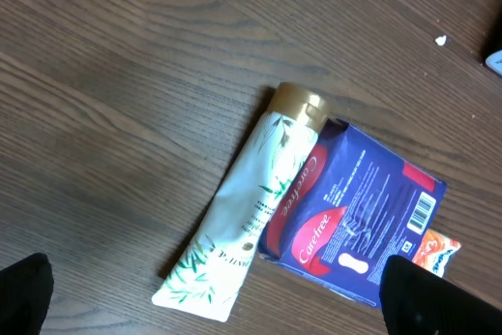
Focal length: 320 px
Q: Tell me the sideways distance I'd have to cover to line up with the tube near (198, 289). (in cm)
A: Left by 1.0cm.
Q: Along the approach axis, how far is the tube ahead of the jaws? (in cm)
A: About 11.5cm.
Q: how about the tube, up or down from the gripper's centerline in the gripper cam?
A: Down.
